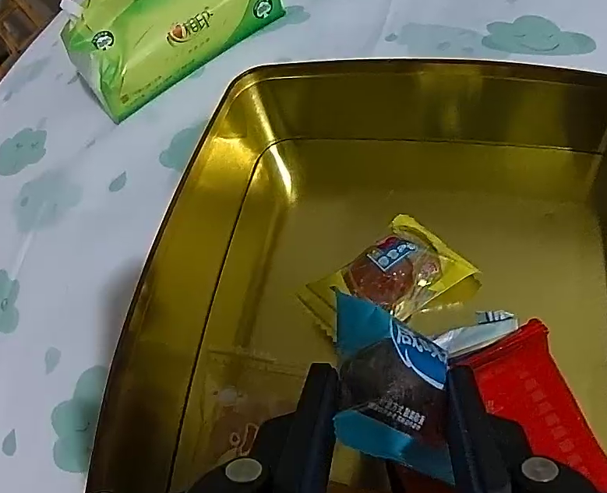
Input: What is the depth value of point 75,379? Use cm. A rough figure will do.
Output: Approx. 20 cm
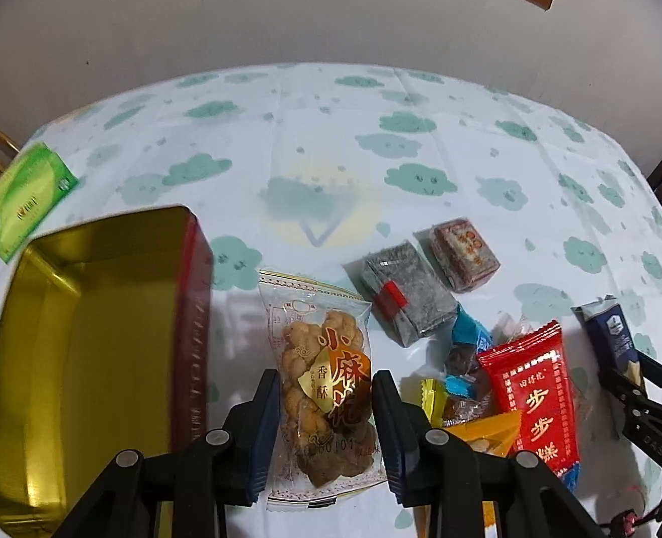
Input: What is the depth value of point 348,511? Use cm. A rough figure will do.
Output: Approx. 13 cm
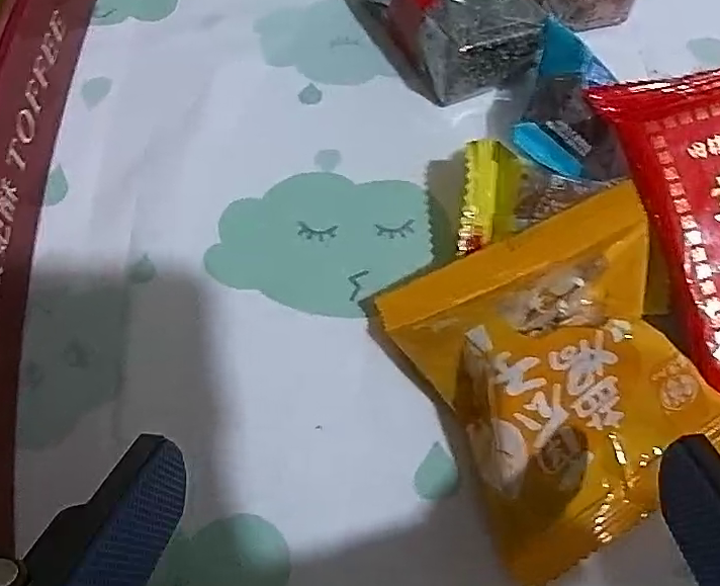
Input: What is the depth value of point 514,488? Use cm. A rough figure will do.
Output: Approx. 13 cm
